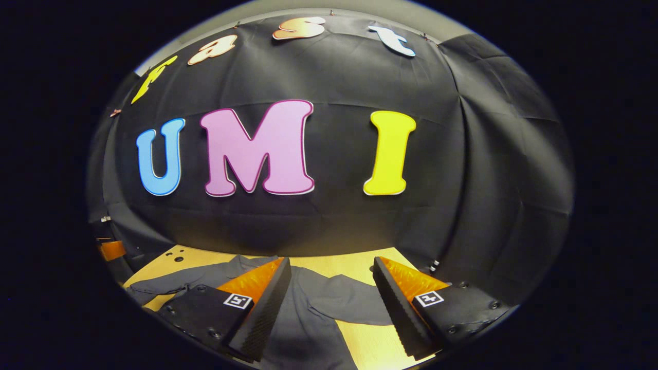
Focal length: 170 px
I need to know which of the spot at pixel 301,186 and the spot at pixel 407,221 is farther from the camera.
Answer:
The spot at pixel 407,221.
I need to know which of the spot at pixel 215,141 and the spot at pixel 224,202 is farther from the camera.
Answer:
The spot at pixel 224,202.
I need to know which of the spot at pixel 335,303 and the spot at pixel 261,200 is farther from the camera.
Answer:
The spot at pixel 261,200.
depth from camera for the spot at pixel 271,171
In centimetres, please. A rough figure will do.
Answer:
46 cm.
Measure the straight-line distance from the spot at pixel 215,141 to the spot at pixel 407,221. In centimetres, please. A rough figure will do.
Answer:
79 cm.
